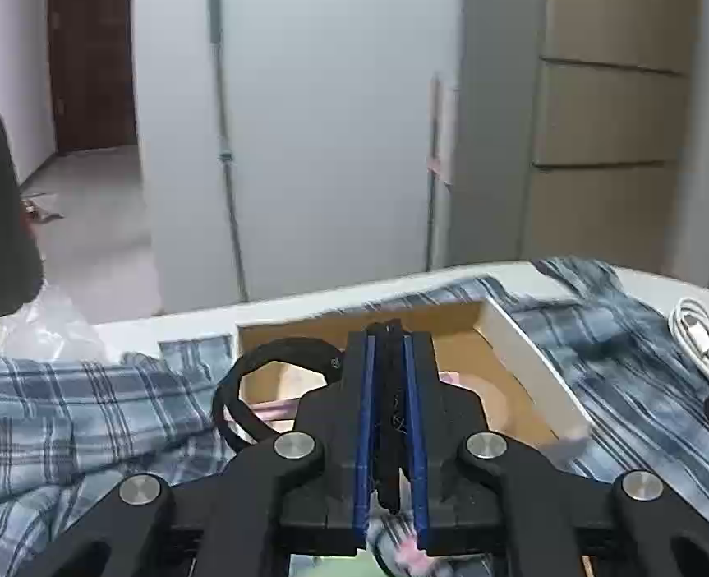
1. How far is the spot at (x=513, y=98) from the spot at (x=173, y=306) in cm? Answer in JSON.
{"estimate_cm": 120.1}
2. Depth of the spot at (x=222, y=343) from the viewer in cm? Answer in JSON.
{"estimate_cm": 46.7}
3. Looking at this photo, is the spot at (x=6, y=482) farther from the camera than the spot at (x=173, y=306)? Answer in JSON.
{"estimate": false}
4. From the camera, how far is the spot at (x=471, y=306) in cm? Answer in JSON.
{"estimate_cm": 47.3}
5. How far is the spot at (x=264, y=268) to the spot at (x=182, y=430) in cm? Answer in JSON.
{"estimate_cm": 123.5}
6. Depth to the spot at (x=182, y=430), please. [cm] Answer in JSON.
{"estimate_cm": 36.0}
